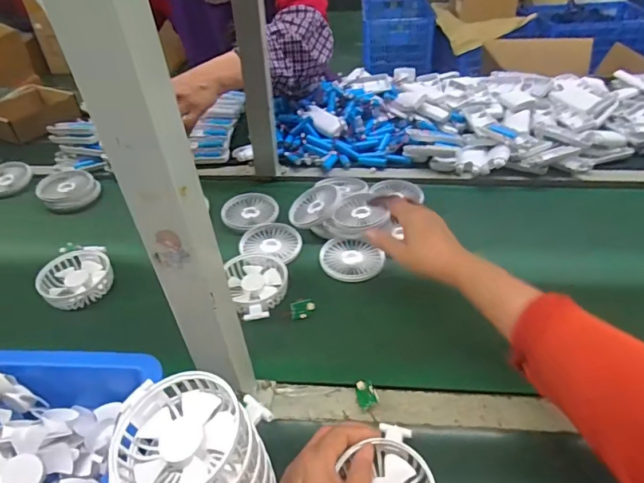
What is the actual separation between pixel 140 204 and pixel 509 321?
326mm

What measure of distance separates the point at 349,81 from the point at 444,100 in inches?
7.39

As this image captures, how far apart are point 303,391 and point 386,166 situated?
1.433 feet

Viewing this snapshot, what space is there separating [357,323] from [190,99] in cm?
42.9

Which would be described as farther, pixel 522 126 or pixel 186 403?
pixel 522 126

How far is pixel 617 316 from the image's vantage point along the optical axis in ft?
2.42

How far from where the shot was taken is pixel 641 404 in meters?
0.31

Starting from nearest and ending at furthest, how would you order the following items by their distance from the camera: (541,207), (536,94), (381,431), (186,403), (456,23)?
1. (186,403)
2. (381,431)
3. (541,207)
4. (536,94)
5. (456,23)

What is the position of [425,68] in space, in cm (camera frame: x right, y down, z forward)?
(55.8, -92.6, 242.8)

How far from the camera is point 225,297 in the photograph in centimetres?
37.7

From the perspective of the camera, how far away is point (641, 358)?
321 millimetres

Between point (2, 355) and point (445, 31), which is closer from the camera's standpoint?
point (2, 355)

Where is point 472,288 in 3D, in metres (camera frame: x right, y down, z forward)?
(0.145, 0.045, 0.436)

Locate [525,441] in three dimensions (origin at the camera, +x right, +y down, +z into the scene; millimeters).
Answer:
(195, 191, 431)

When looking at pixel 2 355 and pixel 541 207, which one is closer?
pixel 2 355

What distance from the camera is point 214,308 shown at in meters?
0.36

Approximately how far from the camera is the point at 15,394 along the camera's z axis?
429mm

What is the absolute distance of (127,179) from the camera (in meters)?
0.28

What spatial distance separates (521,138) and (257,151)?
0.44m

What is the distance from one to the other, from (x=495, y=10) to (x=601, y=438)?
2.35 metres

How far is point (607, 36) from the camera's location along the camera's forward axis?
6.813 feet

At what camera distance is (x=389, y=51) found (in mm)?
2420

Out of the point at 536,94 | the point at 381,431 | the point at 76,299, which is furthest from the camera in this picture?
the point at 536,94
